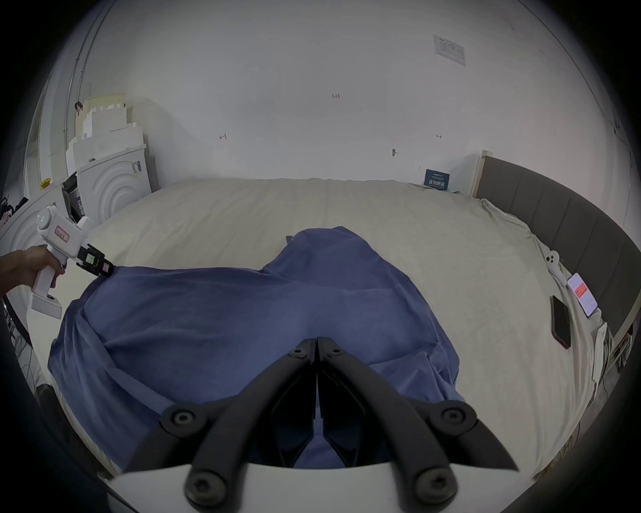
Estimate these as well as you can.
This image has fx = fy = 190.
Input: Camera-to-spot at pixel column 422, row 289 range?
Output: Approx. 0.277m
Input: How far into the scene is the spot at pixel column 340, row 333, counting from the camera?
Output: Approx. 0.207m
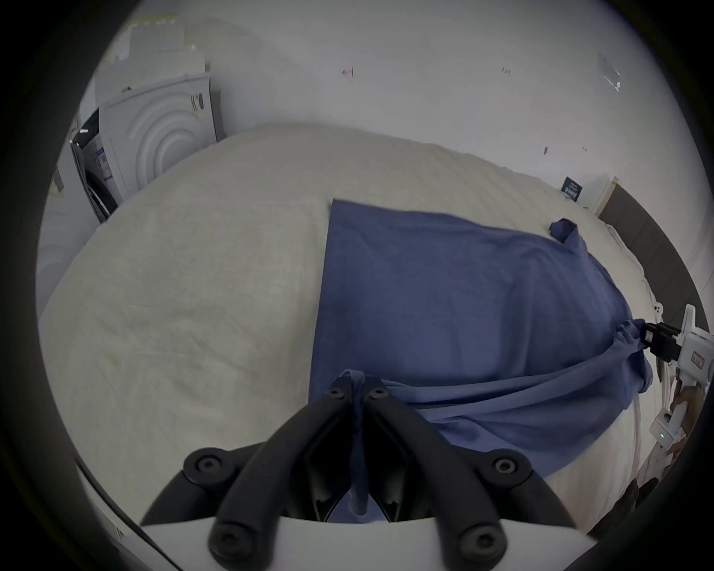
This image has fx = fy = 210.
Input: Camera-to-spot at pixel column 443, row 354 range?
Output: Approx. 0.153m
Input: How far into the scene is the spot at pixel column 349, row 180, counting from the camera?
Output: Approx. 0.314m
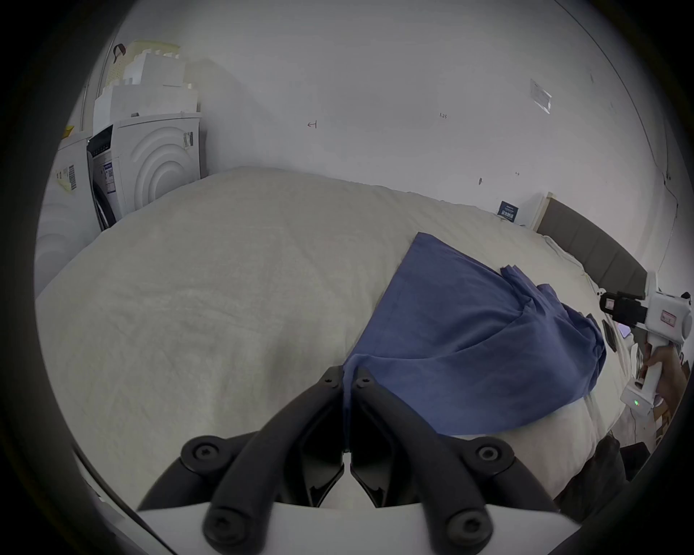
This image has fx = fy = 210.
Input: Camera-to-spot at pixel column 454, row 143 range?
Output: Approx. 0.841m
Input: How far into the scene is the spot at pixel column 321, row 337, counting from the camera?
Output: Approx. 0.214m
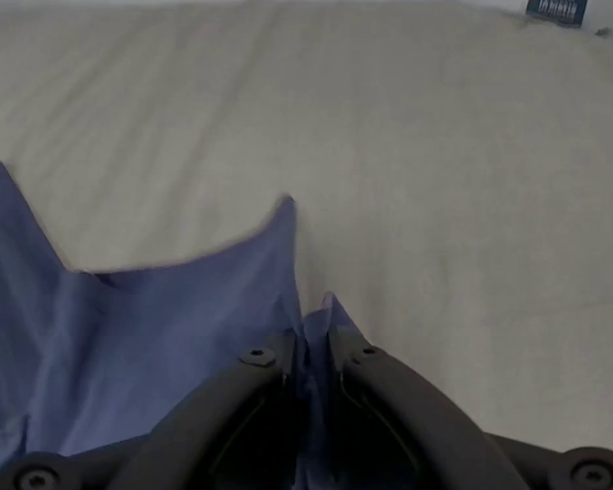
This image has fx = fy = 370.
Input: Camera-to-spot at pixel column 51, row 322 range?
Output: Approx. 0.206m
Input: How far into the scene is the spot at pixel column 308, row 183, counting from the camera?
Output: Approx. 0.296m
